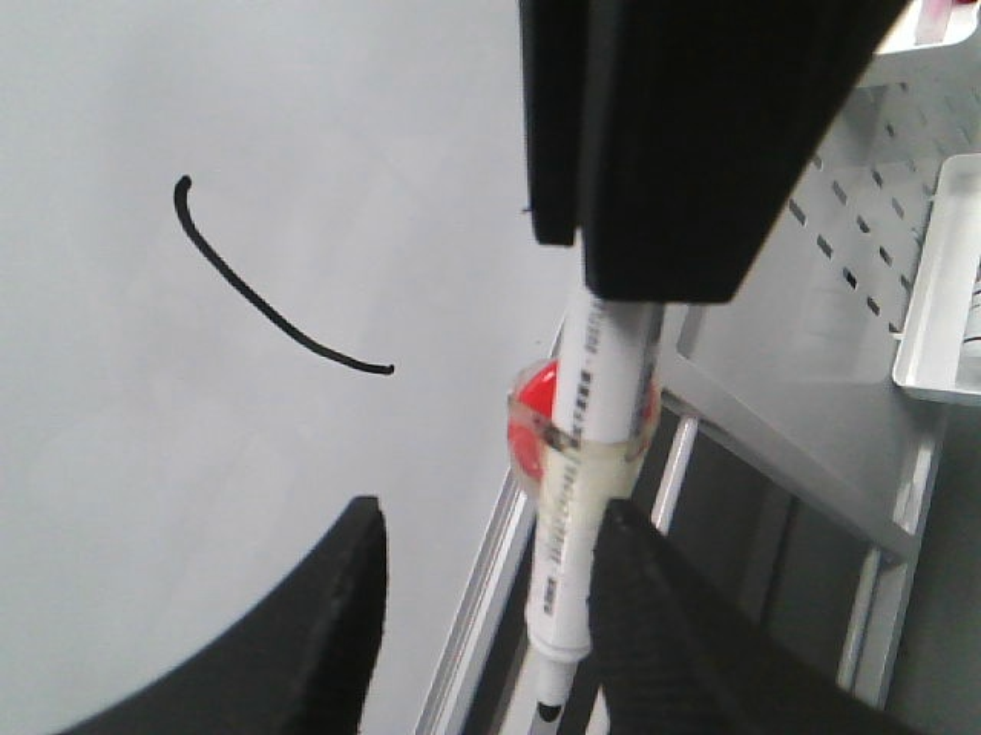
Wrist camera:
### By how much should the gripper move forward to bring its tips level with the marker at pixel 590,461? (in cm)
About 0.6 centimeters, forward only.

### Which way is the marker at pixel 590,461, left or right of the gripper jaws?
Right, I think.

